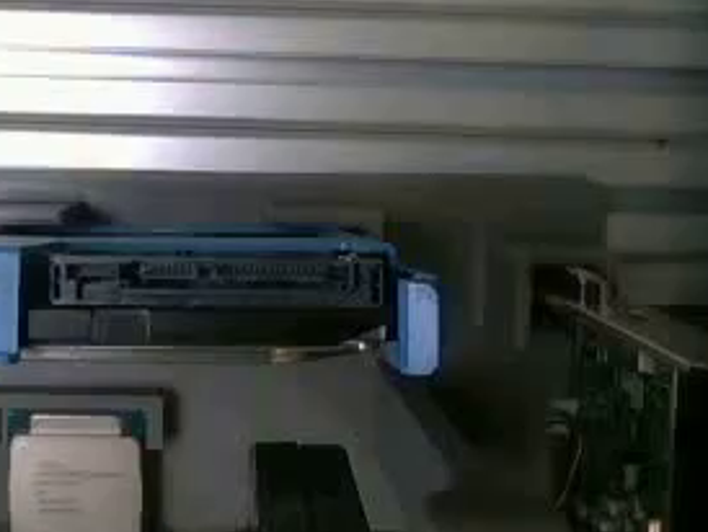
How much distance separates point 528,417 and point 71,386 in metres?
0.148

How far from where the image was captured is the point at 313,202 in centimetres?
33.6

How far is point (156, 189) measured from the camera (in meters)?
0.330

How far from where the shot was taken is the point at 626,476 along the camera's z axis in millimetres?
284

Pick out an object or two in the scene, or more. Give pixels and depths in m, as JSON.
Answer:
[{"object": "cpu", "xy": [83, 484], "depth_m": 0.318}]

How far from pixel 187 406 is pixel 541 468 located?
115 mm

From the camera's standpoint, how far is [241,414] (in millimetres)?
335

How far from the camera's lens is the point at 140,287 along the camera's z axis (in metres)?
0.181

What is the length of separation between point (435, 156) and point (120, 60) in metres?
0.109

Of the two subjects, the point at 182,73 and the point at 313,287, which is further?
the point at 182,73

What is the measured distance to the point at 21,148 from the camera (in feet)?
1.063

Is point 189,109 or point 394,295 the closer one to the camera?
point 394,295

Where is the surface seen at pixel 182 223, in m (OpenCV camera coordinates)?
(-0.057, -0.014, 0.331)

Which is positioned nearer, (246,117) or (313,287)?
(313,287)

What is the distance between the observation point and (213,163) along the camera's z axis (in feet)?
1.091

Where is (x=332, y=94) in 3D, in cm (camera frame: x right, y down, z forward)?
(-0.8, -5.7, 33.5)

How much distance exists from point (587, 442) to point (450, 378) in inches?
2.04

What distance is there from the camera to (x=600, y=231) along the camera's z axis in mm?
348
